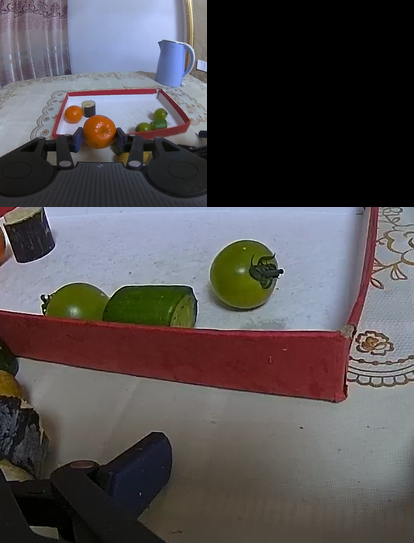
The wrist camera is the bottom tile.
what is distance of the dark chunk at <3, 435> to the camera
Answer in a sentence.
It's 14.8 cm away.
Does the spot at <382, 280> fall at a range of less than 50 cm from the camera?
Yep
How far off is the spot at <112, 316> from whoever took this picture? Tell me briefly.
Approximately 19.4 cm.
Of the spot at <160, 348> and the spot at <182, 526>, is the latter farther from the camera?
Nope
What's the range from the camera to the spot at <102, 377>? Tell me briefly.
20.9 cm or so.
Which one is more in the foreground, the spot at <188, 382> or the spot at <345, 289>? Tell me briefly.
Looks like the spot at <188, 382>.
